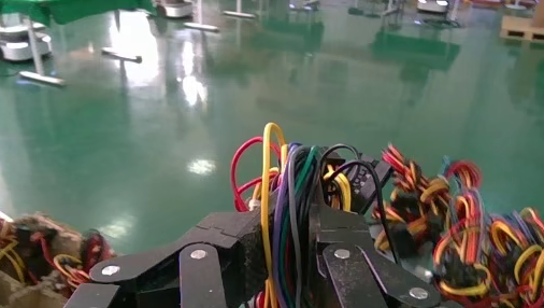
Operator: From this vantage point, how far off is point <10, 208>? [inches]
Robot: 87 inches
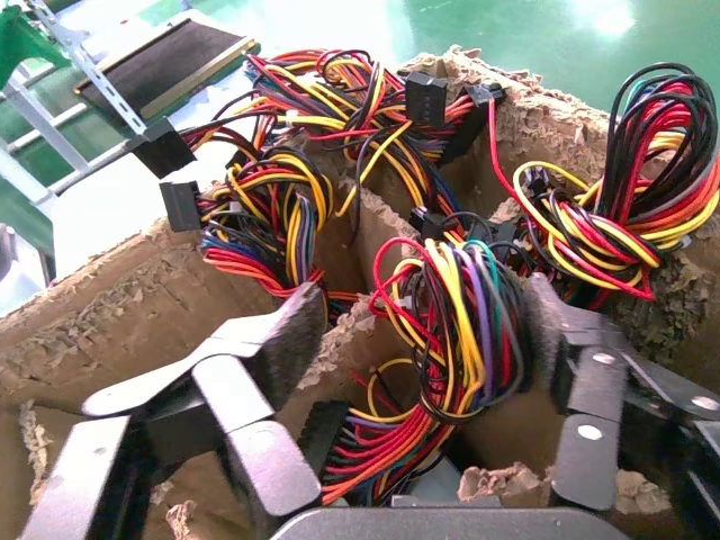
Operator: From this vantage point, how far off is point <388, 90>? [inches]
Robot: 8 inches
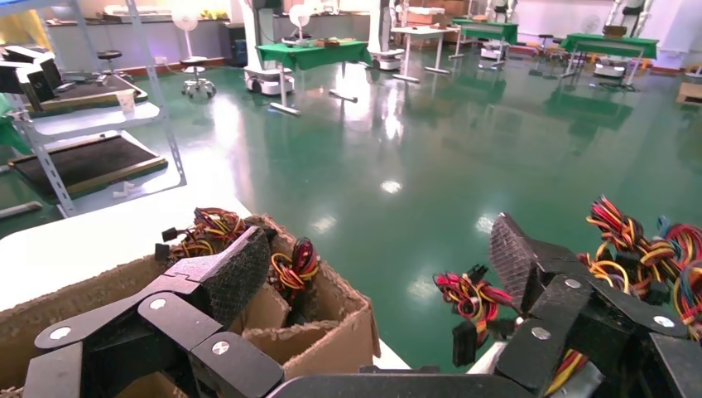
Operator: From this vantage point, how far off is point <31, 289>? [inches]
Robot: 31 inches
